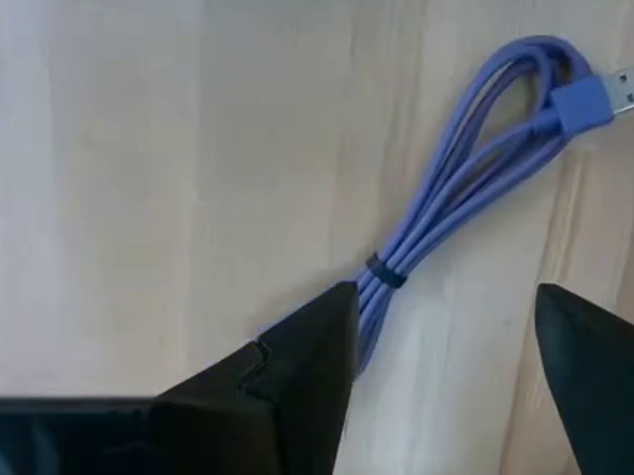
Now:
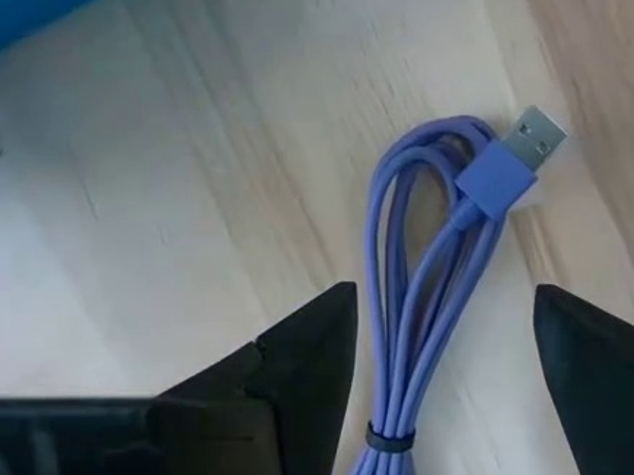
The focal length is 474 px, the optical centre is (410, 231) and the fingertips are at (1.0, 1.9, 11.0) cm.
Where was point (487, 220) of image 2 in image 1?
[557, 134]
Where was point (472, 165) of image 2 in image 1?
[567, 87]
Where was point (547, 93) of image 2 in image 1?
out of view
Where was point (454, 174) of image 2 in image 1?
[551, 86]
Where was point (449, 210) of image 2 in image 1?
[531, 114]
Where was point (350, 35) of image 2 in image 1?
out of view
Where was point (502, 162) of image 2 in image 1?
[592, 94]
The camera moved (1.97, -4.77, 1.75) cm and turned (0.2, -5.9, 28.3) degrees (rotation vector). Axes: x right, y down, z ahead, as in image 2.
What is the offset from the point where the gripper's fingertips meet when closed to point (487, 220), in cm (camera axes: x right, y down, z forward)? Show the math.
Same point in image 1: (557, 134)
Lens distortion: small
With the camera's turn undone = (557, 134) rotated by (-0.2, 5.9, -28.3) degrees = (544, 61)
Disparity in y = 61 - 220 = -159 px
Pixels from centre = 61 - 231 = -170 px
Depth = (focal length * move down - pixels from centre * move ahead) / disparity = (474 * (-4.77) - (-170) * 1.75) / (-159) = (-2260.98 - (-297.5)) / (-159) = -1963.48 / (-159) = 12.3 cm
Right of the camera = (x - centre x) * depth / focal length = (487 - 410) * 12.3 / 474 = 2.0 cm
Down from the camera = (y - centre y) * depth / focal length = (220 - 231) * 12.3 / 474 = -0.3 cm
From the fingertips = (right, down, depth) - fingertips = (2.0, -0.3, 12.3) - (1.0, 1.9, 11.0) = (1.0, -2.2, 1.3) cm
If I closed now, would that point be between the fingertips? no
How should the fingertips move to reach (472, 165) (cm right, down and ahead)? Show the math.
Same point in image 1: (567, 87)
Lens distortion: small
With the camera's turn undone = (567, 87) rotated by (-0.2, 5.9, -28.3) degrees = (530, 13)
Disparity in y = 13 - 165 = -152 px
Pixels from centre = 13 - 231 = -218 px
Depth = (focal length * move down - pixels from centre * move ahead) / disparity = (474 * (-4.77) - (-218) * 1.75) / (-152) = (-2260.98 - (-381.5)) / (-152) = -1879.48 / (-152) = 12.4 cm
Right of the camera = (x - centre x) * depth / focal length = (472 - 410) * 12.4 / 474 = 1.6 cm
Down from the camera = (y - centre y) * depth / focal length = (165 - 231) * 12.4 / 474 = -1.7 cm
From the fingertips = (right, down, depth) - fingertips = (1.6, -1.7, 12.4) - (1.0, 1.9, 11.0) = (0.6, -3.6, 1.4) cm
If I closed now, would that point be between the fingertips? no
